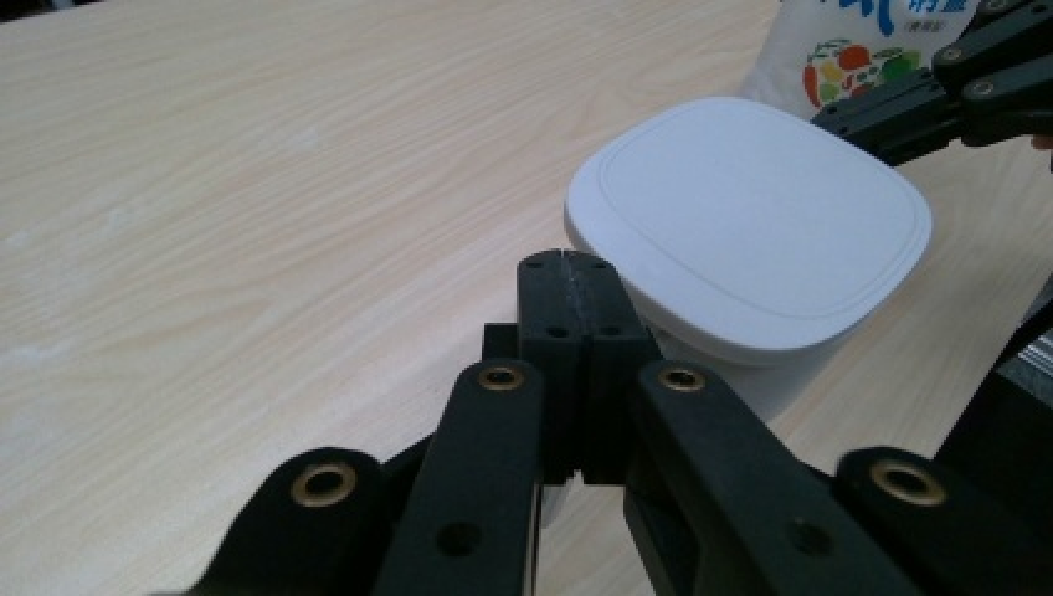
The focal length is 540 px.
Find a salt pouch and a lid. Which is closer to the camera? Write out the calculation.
Salt pouch: at (845, 43), depth: about 26.2 cm
Lid: at (758, 229), depth: about 12.6 cm
Depths: 12.6 < 26.2
Answer: lid
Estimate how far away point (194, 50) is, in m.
0.38
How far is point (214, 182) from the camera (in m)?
0.29
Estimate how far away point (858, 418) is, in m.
0.23
